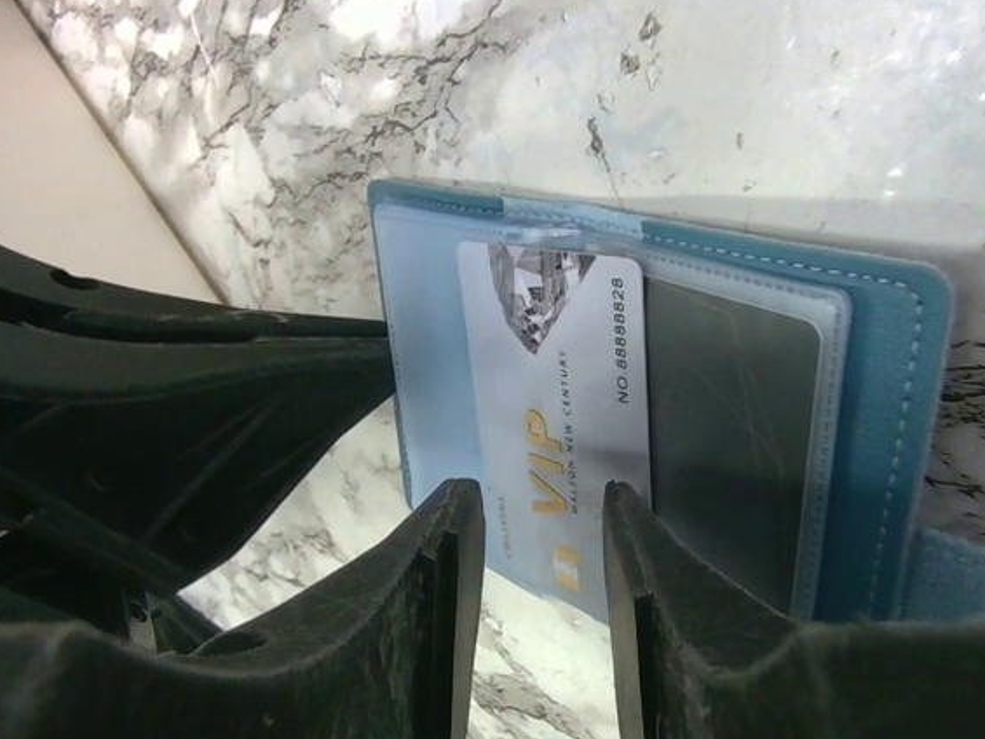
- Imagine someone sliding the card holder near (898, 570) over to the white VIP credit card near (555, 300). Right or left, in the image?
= left
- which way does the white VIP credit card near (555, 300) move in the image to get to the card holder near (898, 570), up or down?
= down
